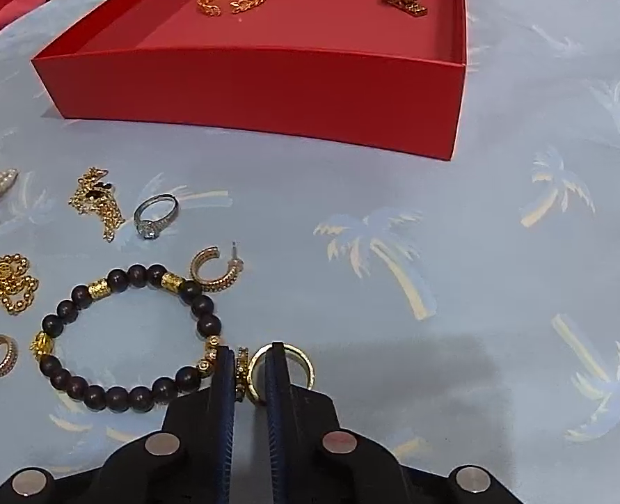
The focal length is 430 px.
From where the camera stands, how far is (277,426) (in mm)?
88

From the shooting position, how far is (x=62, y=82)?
0.212m

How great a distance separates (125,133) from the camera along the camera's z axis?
8.63 inches

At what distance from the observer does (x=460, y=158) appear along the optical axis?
0.614 feet

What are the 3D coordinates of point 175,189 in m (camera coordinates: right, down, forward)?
(-0.060, -0.028, 0.185)

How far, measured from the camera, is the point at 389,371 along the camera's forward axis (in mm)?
127

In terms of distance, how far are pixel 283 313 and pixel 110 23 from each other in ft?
0.848

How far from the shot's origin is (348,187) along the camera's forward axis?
0.585 feet

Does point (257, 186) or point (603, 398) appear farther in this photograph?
point (257, 186)

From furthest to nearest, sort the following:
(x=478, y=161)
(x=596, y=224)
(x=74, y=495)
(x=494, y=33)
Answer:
1. (x=494, y=33)
2. (x=478, y=161)
3. (x=596, y=224)
4. (x=74, y=495)

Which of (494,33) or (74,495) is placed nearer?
(74,495)

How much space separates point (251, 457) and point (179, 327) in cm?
5.1

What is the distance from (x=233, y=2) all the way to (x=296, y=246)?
10.58 inches

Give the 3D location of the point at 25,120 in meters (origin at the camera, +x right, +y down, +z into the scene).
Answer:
(-0.200, -0.097, 0.249)

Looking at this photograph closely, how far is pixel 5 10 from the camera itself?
38.7 cm

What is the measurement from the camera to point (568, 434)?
10.7 centimetres

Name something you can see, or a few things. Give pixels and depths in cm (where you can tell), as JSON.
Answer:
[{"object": "silver ring", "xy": [154, 213]}, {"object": "dark bead bracelet", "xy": [129, 333]}, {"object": "gold ring", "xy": [296, 367]}, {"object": "gold chain", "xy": [9, 276]}, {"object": "red tray", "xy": [249, 93], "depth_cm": 18.7}]

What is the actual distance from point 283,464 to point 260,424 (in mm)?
43
